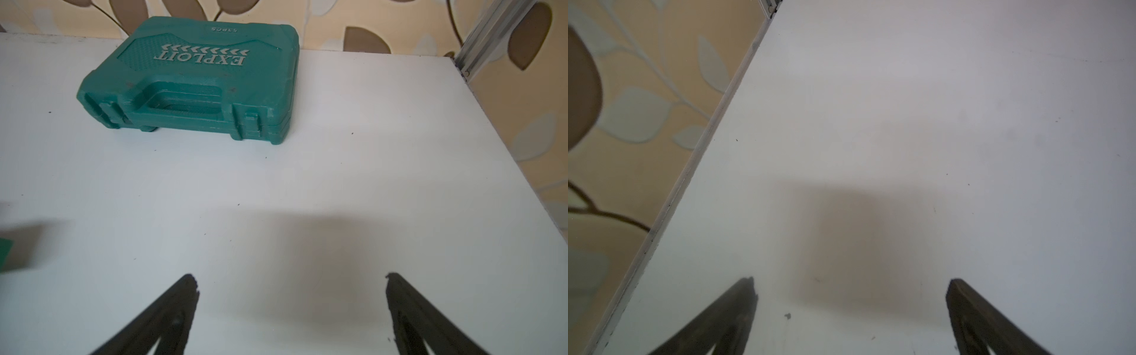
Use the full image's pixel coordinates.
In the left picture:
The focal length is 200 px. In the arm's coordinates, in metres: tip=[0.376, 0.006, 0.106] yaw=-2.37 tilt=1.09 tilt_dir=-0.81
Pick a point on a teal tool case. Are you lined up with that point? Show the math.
Teal tool case: at (197, 83)
Spot straight below the gripper: (283, 307)
Gap right in the picture ≈ -0.108 m
Gap up in the picture ≈ 0.211 m
Picture right, in the arm's axes = (cos(yaw), sin(yaw)) = (cos(-2.37), sin(-2.37)) = (-0.717, -0.697)
Picture up, in the arm's axes = (-sin(yaw), cos(yaw)) = (0.697, -0.717)
Move = gap right × picture right + gap up × picture up = -0.108 × (-0.717, -0.697) + 0.211 × (0.697, -0.717) = (0.225, -0.076) m
New position = tip + move = (0.376, 0.006) + (0.225, -0.076) = (0.601, -0.070) m
Distance to move = √(0.225² + (-0.076)²) = 0.237 m
Lined up (within 0.02 m)? 0.237 ≥ 0.02, so no
